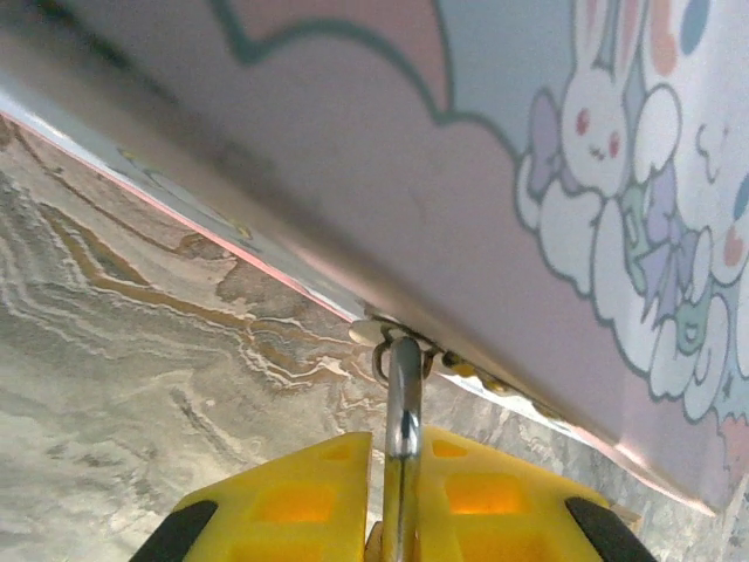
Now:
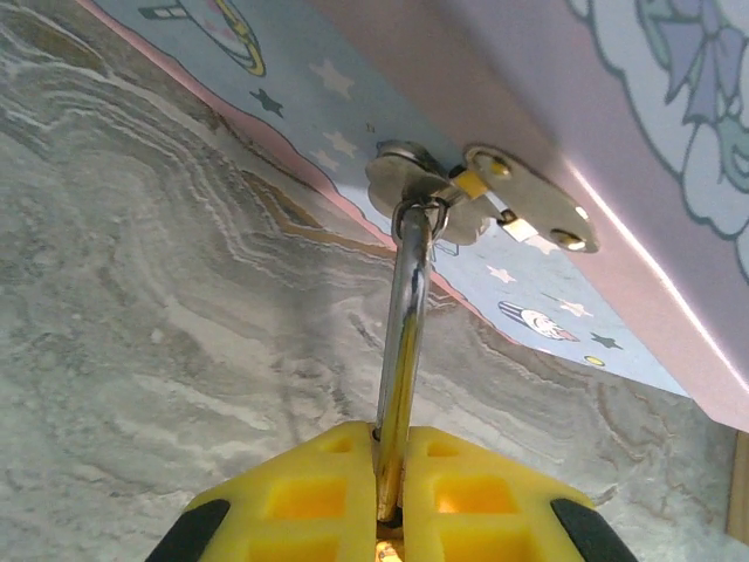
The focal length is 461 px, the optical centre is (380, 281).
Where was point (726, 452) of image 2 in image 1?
hidden
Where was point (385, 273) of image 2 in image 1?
[228, 344]
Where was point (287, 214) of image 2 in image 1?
[100, 264]
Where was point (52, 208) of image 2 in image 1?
out of view
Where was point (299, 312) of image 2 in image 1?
[100, 384]
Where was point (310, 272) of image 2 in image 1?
[124, 337]
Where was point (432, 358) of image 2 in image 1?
[274, 444]
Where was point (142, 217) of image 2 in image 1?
out of view
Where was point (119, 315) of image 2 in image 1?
out of view
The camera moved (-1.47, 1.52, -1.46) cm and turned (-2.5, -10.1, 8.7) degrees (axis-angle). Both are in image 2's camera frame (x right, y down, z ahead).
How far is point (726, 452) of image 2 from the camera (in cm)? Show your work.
Match in image 1: hidden, so can't triangulate
Estimated depth ~ 23.5 cm
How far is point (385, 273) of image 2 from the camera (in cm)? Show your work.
Match in image 1: (228, 344)
Lens distortion: small
Without the rotation = (228, 344) rotated by (2.5, 10.1, -8.7) degrees = (323, 337)
Disparity in y = 337 - 273 = 64 px
Pixels from centre = 337 - 281 = 56 px
Depth = (focal length * move down - pixels from centre * move ahead) / disparity = (461 * 1.52 - 56 * (-1.46)) / 64 = (700.72 - (-81.76)) / 64 = 782.48 / 64 = 12.2 cm
